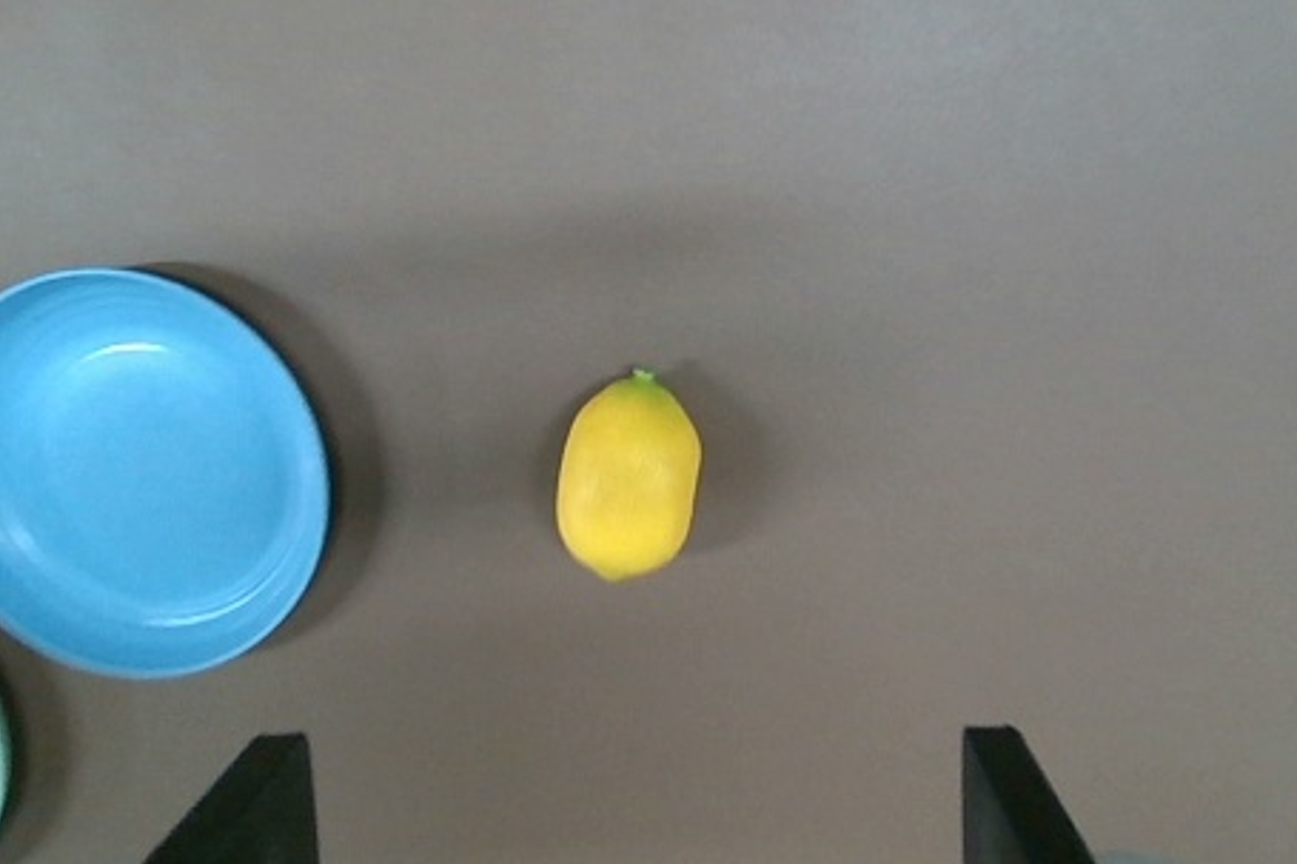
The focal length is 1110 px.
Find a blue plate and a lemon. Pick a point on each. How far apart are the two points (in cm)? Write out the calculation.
Blue plate: pixel (121, 454), depth ≈ 53.0 cm
Lemon: pixel (628, 483), depth ≈ 46.3 cm
Gap across the image ≈ 25.1 cm
Depth gap = 53.0 − 46.3 = 6.7 cm
Straight-line distance = √(gap across the image² + depth gap²) = √(25.1² + 6.7²) = 26.0 cm
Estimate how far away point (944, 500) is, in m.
0.513
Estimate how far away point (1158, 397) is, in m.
0.497
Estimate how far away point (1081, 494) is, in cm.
50.7
